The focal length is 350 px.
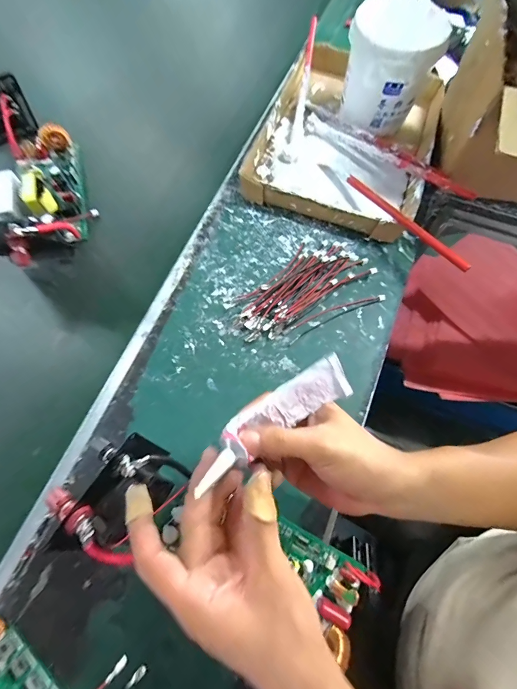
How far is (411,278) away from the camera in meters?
0.940

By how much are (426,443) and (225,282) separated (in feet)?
2.610

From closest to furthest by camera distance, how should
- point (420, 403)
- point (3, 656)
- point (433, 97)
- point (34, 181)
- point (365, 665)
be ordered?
point (3, 656)
point (365, 665)
point (34, 181)
point (433, 97)
point (420, 403)

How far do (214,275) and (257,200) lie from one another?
129 millimetres

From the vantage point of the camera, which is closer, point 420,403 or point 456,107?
point 456,107

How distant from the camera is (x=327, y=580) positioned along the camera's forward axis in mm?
327

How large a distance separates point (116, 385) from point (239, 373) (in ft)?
0.468

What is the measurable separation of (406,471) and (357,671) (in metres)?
0.306

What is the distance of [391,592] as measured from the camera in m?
0.419

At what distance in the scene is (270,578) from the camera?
0.199 m

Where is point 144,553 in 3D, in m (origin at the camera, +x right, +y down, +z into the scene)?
(-0.068, 0.124, 0.206)

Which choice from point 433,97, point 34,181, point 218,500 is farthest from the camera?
point 433,97

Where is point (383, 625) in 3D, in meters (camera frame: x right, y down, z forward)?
(0.147, 0.330, 0.408)

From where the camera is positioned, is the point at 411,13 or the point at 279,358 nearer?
the point at 279,358

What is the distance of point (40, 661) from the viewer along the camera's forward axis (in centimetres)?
30.9

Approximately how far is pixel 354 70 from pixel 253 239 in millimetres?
284

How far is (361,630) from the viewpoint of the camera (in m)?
0.405

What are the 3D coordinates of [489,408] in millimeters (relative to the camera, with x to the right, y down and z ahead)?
(546, 152, 818)

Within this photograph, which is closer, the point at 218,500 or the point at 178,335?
the point at 218,500

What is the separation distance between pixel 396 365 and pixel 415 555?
51.6cm

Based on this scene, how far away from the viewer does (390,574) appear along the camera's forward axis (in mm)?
427

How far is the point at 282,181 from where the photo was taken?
19.84 inches

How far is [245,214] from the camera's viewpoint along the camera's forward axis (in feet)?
1.580
